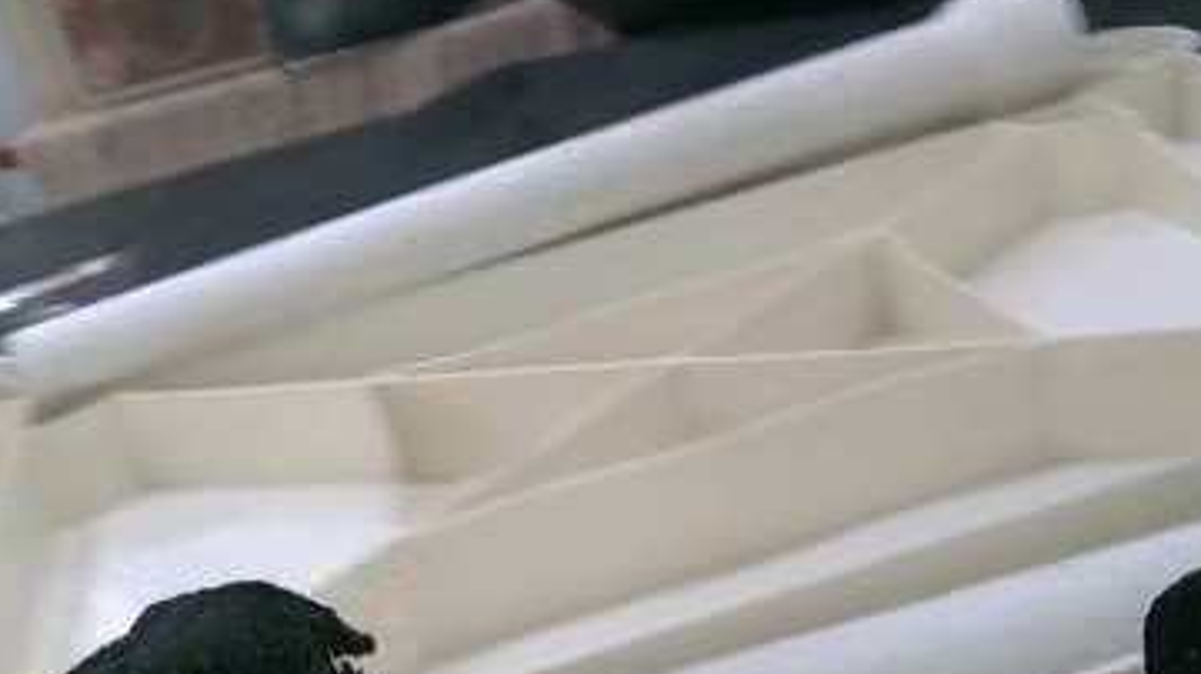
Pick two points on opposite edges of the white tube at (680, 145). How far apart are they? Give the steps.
Physical span: about 36.1 cm
Opposite edges: (10, 351), (1082, 23)
Span in pixels = sqrt((1082 - 10)^2 + (351 - 23)^2) = 1121 px
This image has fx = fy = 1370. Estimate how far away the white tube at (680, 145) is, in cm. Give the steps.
Distance = focal length * physical span / span in pixels = 1370 * 36.1 / 1121 = 44.1 cm
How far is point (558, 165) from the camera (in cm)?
44.2
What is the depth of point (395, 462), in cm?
36.7
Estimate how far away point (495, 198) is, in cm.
43.6
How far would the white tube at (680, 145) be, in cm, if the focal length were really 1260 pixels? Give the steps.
Distance = focal length * physical span / span in pixels = 1260 * 36.1 / 1121 = 40.6 cm
